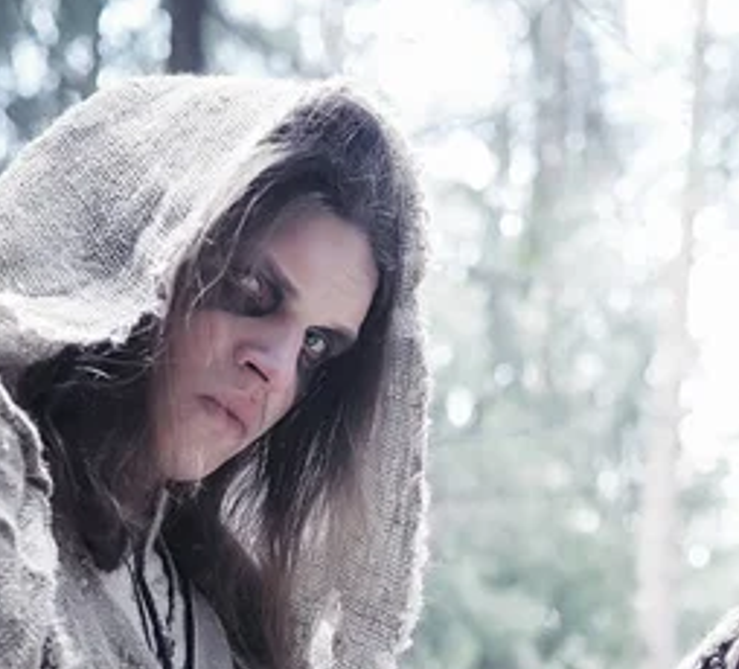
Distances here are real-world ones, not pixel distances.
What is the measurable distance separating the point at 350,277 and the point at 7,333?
0.48 m

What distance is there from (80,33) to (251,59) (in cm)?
73

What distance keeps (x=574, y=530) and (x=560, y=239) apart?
1.38m

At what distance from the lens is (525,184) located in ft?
21.1

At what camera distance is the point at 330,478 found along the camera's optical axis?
80.3 inches

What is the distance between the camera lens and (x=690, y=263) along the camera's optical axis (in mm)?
7163

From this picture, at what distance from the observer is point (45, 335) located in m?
1.48

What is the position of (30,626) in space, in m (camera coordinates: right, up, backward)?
(-0.27, -0.24, -1.24)

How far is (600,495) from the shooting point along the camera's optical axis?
297 inches

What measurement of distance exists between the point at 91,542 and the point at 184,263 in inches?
12.5

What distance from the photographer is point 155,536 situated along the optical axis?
1846 millimetres

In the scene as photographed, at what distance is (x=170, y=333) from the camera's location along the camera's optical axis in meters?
1.67

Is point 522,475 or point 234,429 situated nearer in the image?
point 234,429

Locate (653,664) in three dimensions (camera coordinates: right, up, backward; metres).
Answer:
(1.24, -1.44, -6.43)

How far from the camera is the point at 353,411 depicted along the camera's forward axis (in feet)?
6.68

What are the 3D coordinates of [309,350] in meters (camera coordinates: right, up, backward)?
(-0.07, -0.02, -1.83)

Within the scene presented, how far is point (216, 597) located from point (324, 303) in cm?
43

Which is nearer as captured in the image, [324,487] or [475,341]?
[324,487]

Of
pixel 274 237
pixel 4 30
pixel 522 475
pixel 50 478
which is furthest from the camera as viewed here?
pixel 522 475

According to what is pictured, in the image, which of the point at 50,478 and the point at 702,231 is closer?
the point at 50,478

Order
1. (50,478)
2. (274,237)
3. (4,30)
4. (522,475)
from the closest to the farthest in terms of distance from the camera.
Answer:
(50,478)
(274,237)
(4,30)
(522,475)

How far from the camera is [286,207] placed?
177cm

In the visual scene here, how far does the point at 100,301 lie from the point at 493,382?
5571 mm
